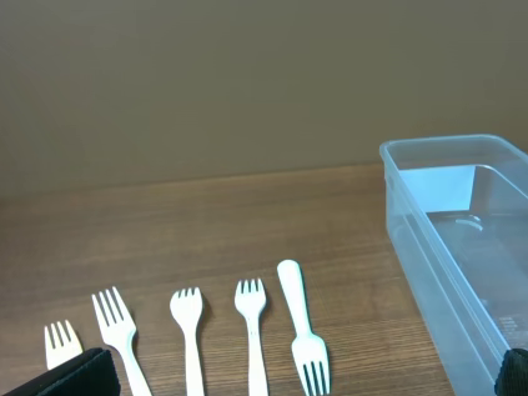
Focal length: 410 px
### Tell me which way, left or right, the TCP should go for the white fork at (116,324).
Left, as far as I can tell.

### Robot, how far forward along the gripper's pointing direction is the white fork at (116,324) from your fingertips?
About 8.3 in, forward only.

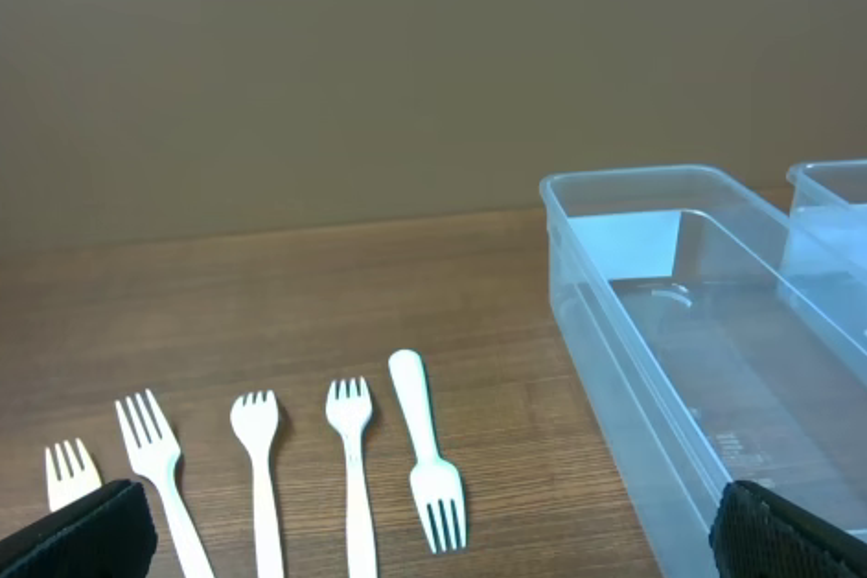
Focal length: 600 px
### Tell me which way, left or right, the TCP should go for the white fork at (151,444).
Left, as far as I can tell.

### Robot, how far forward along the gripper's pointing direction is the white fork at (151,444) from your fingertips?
About 8.3 in, forward only.

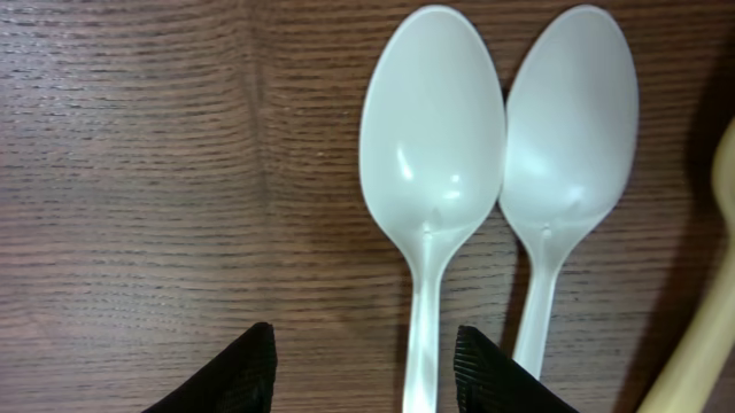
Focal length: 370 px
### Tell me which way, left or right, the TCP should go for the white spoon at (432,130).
Right, as far as I can tell.

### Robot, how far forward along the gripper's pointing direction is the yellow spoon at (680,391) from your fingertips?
About 0.7 in, forward only.

